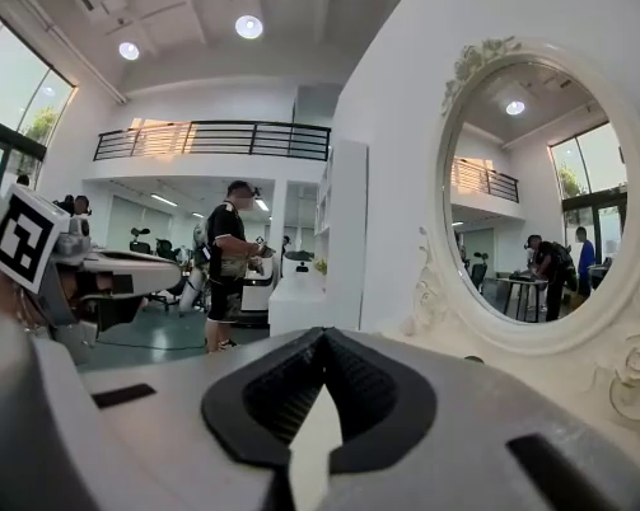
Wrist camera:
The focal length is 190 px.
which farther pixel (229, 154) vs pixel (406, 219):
Pixel (229, 154)
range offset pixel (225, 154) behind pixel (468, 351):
2.9 m
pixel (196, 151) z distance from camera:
3.2 m
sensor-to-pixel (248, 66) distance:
2.9 m
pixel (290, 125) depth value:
3.4 m
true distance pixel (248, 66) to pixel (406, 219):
5.0 m
